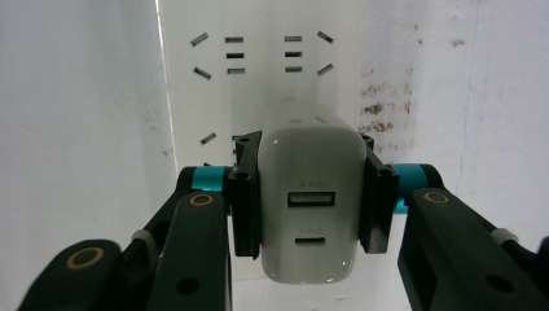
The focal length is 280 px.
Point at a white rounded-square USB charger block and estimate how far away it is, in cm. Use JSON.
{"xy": [311, 157], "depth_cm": 8.1}
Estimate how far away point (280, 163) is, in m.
0.081
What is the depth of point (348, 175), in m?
0.084
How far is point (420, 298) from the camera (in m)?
0.068
